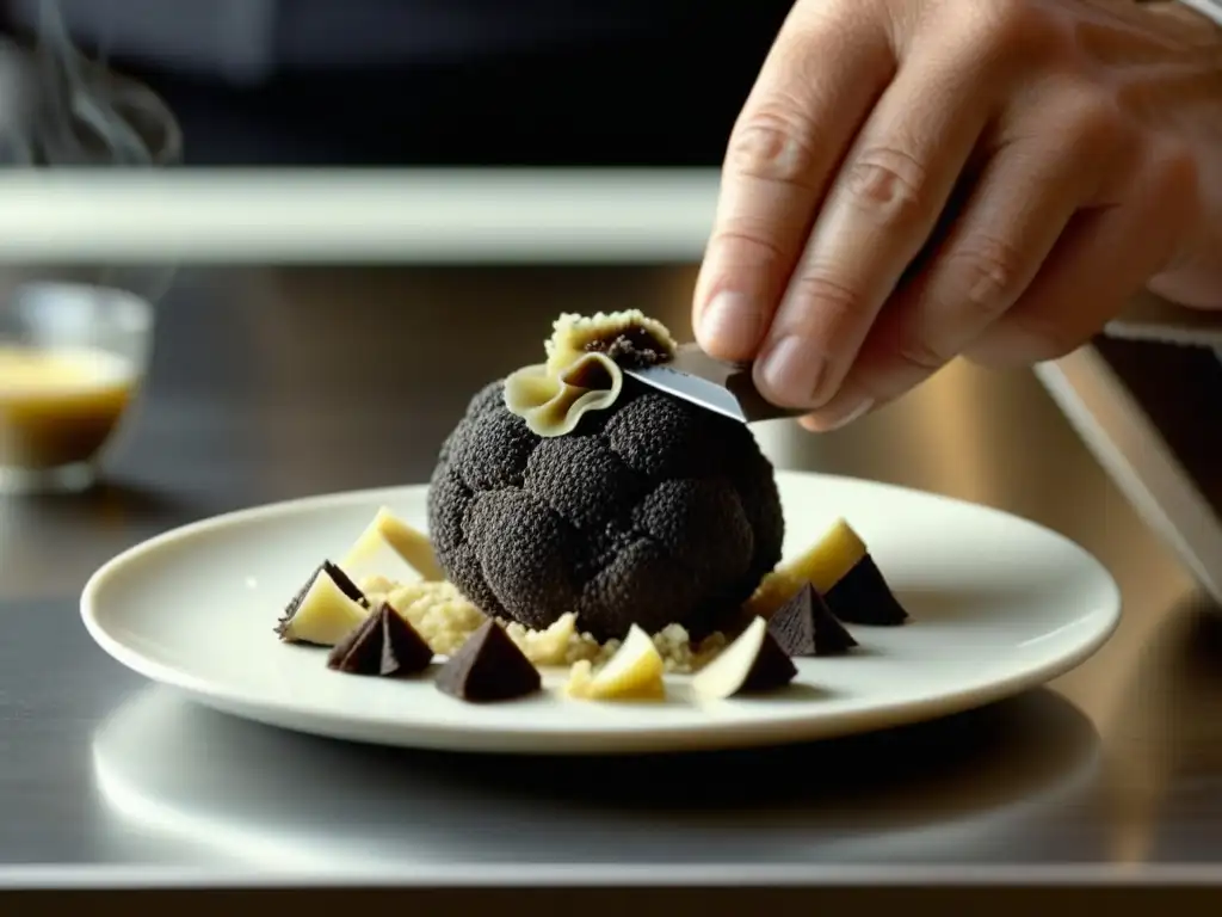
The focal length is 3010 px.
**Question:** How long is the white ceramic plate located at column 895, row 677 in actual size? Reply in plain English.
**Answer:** 9.6 inches or so.

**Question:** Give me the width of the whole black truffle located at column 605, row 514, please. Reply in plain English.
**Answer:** roughly 3.4 inches

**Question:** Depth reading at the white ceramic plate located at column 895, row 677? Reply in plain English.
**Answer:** Roughly 27.0 inches from the viewpoint.

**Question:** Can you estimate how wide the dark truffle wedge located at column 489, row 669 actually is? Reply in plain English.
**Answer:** That'd be about 0.9 inches.

